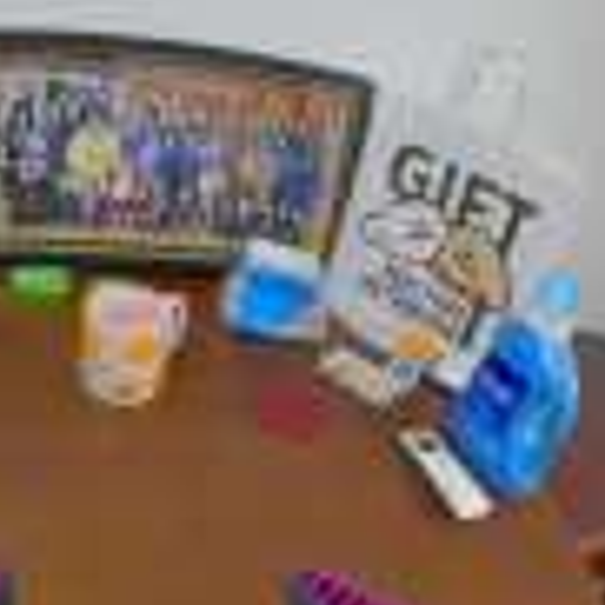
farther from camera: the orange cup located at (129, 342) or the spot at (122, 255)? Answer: The spot at (122, 255).
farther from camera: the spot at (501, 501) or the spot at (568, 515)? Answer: The spot at (568, 515).
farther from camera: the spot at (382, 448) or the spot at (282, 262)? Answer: The spot at (282, 262).
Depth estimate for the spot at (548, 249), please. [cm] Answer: Approximately 68.4 cm.
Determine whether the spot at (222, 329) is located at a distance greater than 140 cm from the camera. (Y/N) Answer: N.
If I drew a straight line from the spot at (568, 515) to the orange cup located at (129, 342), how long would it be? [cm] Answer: Approximately 66.7 cm.
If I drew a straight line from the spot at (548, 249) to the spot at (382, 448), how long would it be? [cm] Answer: Approximately 32.3 cm.
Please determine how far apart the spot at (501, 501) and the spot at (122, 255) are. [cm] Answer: Approximately 63.1 cm.
